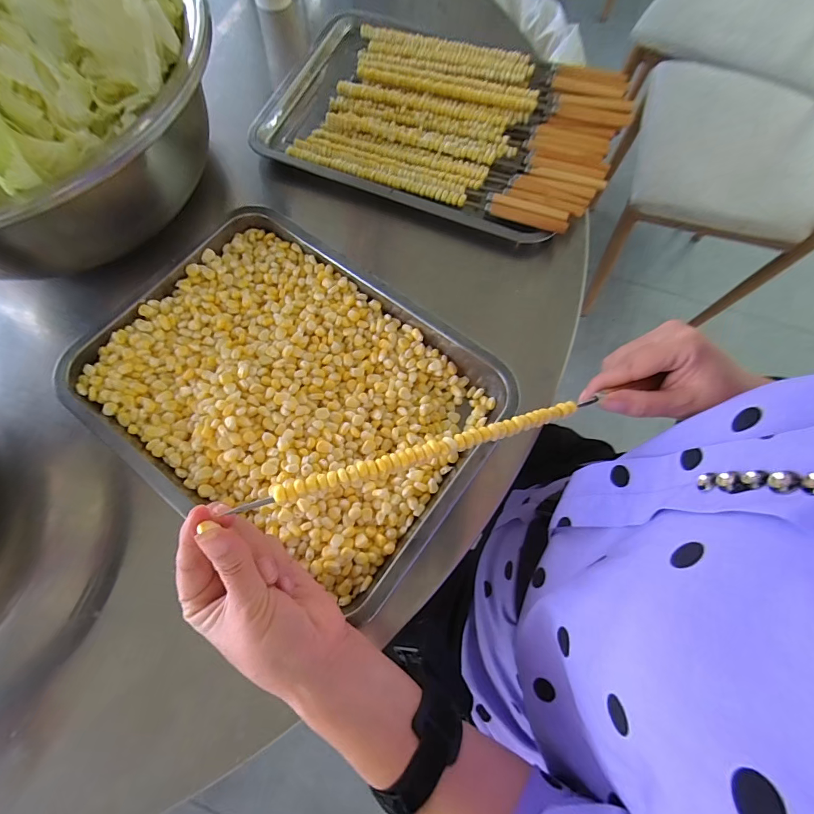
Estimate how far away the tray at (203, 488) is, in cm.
35.7
